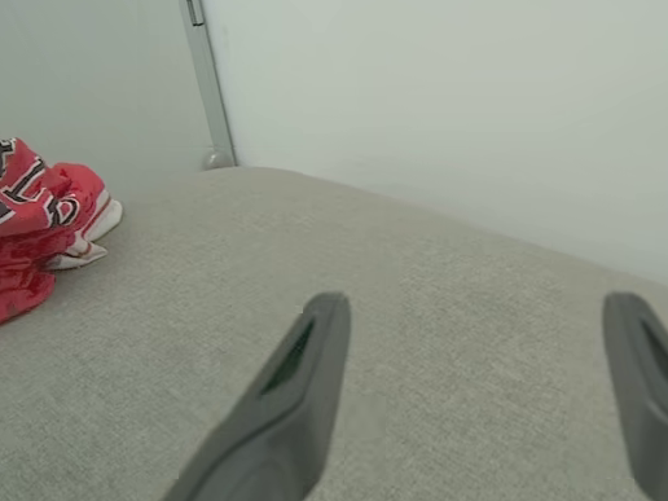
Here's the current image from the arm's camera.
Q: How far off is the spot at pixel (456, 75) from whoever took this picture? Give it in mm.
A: 670 millimeters
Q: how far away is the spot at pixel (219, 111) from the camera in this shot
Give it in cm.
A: 103.4 centimeters
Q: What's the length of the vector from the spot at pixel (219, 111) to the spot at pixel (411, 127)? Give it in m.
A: 0.394 meters
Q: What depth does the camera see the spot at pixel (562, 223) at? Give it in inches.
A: 24.8 inches
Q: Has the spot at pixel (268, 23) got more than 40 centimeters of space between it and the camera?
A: Yes
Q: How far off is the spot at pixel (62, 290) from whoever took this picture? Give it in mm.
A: 467 millimeters
